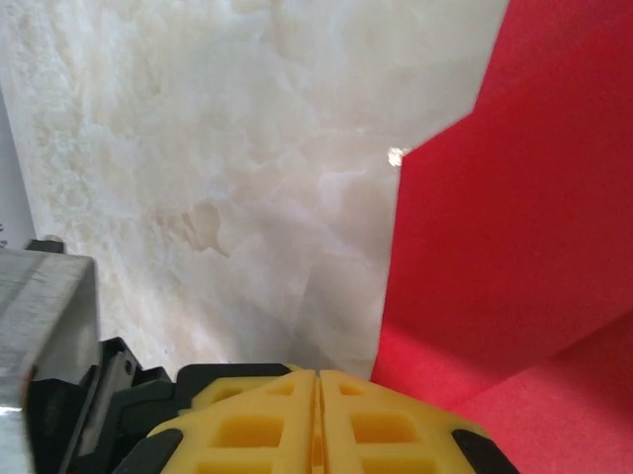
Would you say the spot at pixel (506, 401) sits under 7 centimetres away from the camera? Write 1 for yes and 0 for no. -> 0
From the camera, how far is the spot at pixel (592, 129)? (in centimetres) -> 7.4 centimetres
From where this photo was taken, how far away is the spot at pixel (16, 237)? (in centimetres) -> 54.7 centimetres
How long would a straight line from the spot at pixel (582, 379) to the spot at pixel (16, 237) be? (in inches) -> 26.4 inches
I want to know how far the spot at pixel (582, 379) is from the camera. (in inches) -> 3.3 inches
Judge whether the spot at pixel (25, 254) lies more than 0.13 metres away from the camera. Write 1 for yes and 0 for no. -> 0
